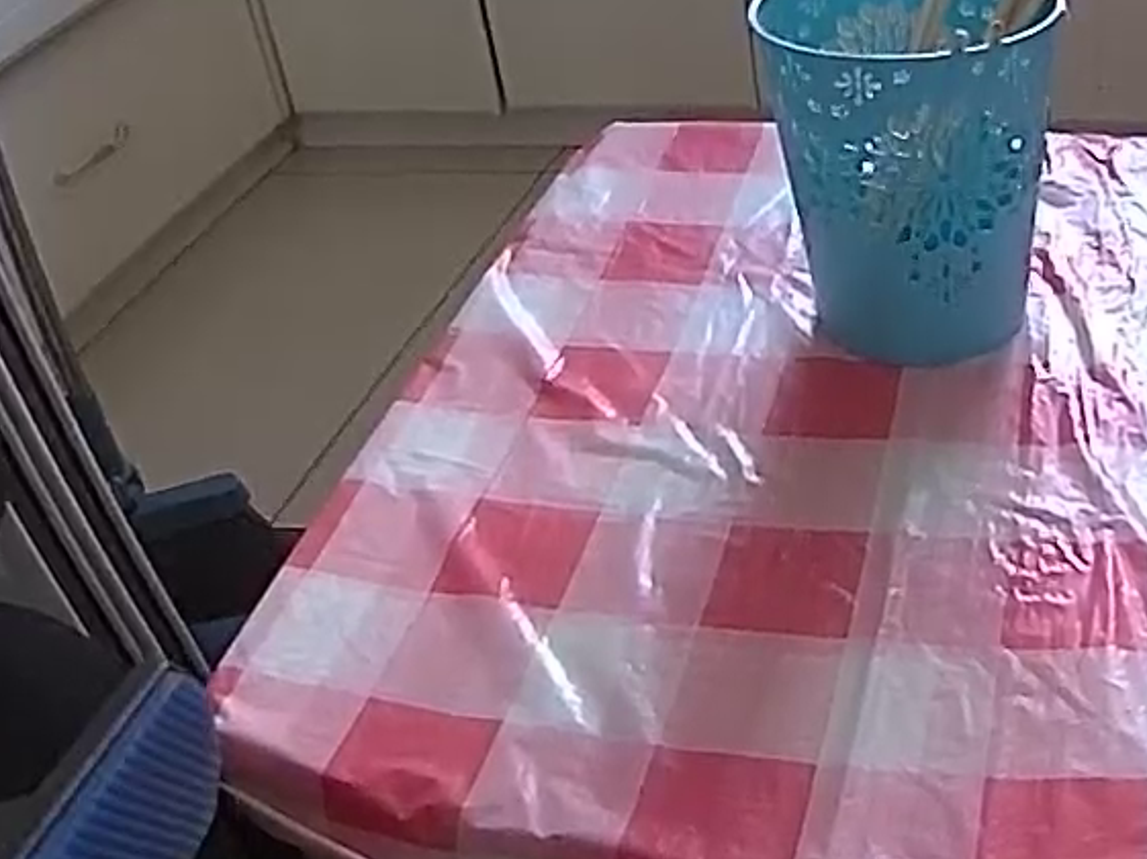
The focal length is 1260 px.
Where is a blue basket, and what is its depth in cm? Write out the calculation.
Location: (916, 158)
Edges: (781, 139), (1040, 174)
Size in pixels = √((1040 − 781)² + (174 − 139)²) = 261 px
Physical size ≈ 11.2 cm
Distance = focal length × physical size / size in pixels = 1260 × 11.2 / 261 = 54.1 cm
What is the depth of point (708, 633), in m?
0.450
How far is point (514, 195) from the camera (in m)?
1.669
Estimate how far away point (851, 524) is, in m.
0.491
